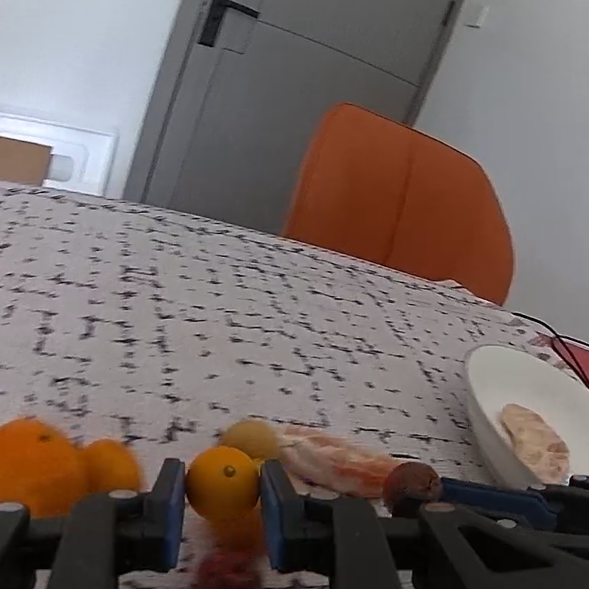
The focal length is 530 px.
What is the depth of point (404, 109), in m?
1.62
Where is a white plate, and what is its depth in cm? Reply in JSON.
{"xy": [504, 377], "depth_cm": 36.0}
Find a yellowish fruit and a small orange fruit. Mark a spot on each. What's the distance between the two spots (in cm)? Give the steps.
Yellowish fruit: pixel (256, 438), depth: about 22.4 cm
Small orange fruit: pixel (27, 463), depth: about 15.9 cm
Difference in the image plane: about 7.7 cm
Depth difference = 22.4 - 15.9 = 6.5 cm
Straight-line distance = sqrt(difference in the image plane^2 + depth difference^2) = sqrt(7.7^2 + 6.5^2) = 10.1 cm
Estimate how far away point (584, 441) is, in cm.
34.8
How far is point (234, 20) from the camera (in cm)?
137.2
